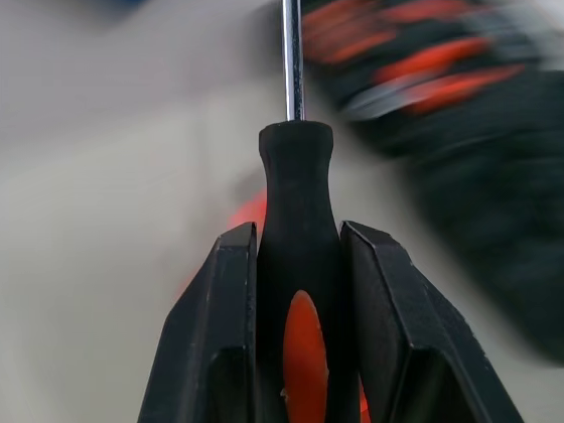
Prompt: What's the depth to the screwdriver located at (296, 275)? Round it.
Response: 8 cm.

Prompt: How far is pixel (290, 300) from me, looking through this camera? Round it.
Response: Somewhere near 8 cm.

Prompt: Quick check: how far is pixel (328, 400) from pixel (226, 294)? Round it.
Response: It's about 3 cm.

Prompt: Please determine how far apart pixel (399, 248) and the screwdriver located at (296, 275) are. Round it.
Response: They're about 2 cm apart.

